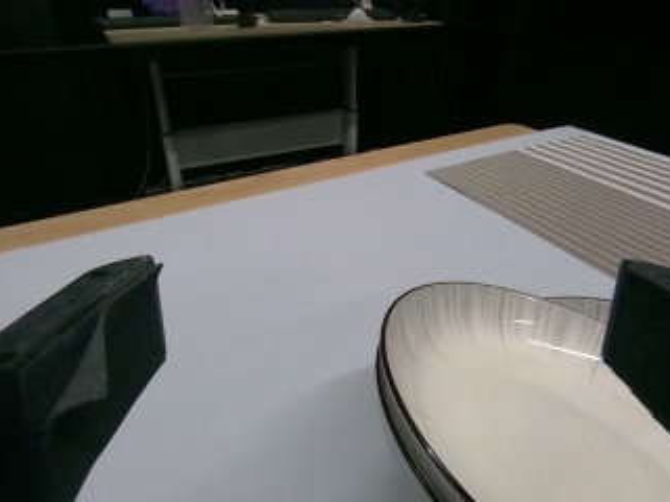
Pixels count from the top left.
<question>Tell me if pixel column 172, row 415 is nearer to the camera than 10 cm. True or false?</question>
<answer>false</answer>
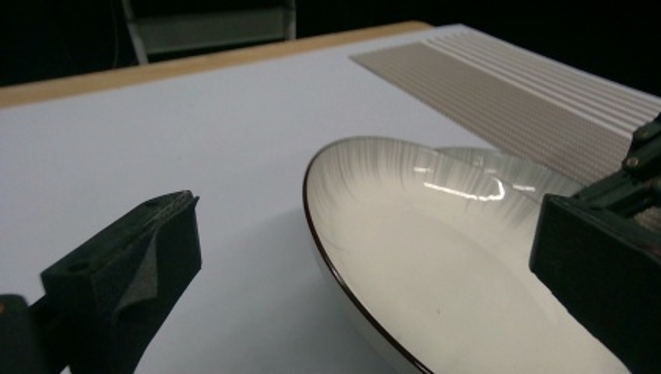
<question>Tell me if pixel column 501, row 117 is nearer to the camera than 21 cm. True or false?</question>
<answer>false</answer>
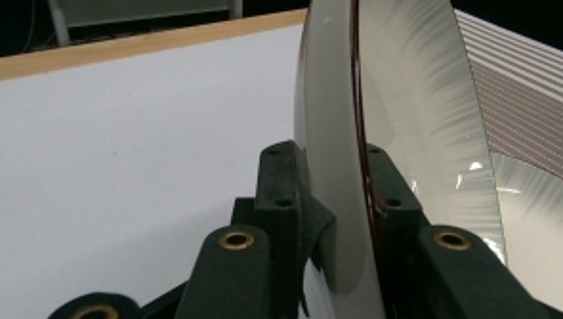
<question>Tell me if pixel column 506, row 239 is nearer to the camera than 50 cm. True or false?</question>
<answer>true</answer>
